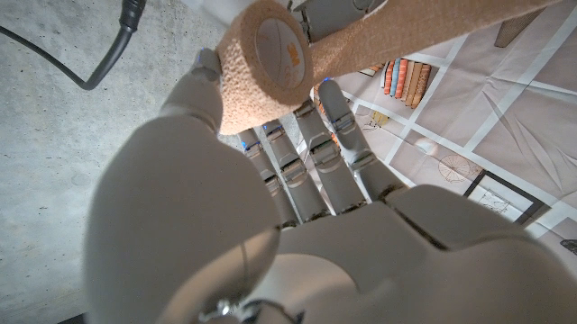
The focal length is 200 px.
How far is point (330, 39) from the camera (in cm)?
14.1
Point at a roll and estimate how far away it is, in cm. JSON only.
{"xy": [263, 52], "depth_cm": 9.9}
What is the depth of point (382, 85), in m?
0.651
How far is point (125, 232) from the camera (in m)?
0.042
